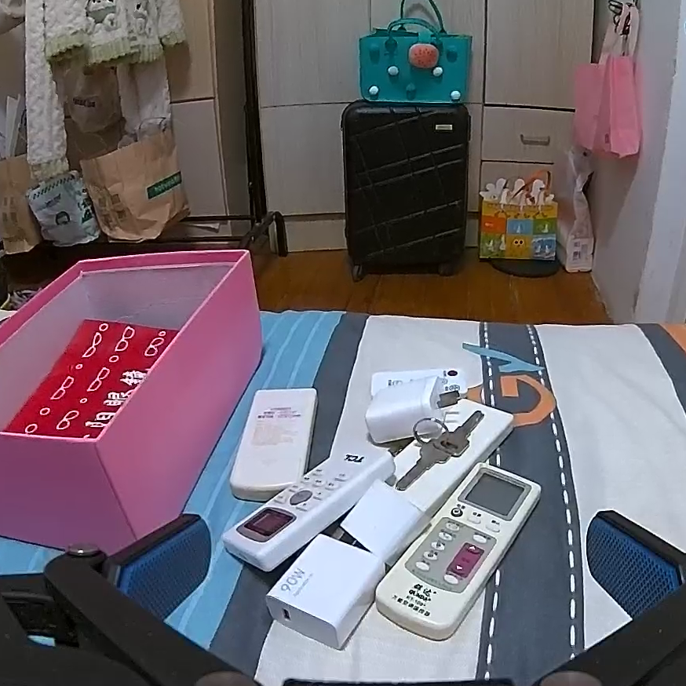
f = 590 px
Q: Shooting from very close at one fixed distance, which of the cream remote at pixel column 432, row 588 or the black suitcase at pixel column 406, row 155 would need more photos stitched together to cover all of it?
A: The black suitcase.
Q: Is a leftward sweep from the image centre the one that risks meeting the pink box at pixel column 35, row 488?
A: Yes.
Q: Which one would be too big for the other's tight-fitting case, the black suitcase at pixel column 406, row 155 or the white charger block at pixel column 323, row 595?
A: The black suitcase.
Q: Once the image is turned upside down by a half-turn rotation, is the white charger block at pixel column 323, row 595 on the left or right of the cream remote?
A: Right.
